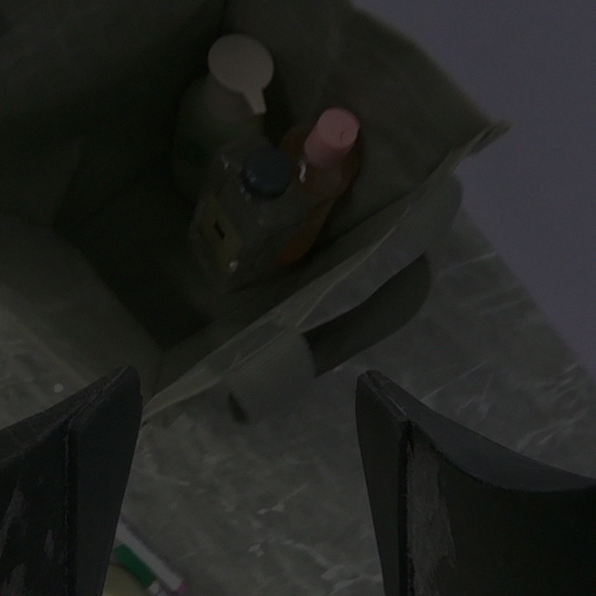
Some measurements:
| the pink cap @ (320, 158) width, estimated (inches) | 1.2 |
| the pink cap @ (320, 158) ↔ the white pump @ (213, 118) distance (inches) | 3.9 |
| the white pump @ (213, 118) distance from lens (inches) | 16.2 |
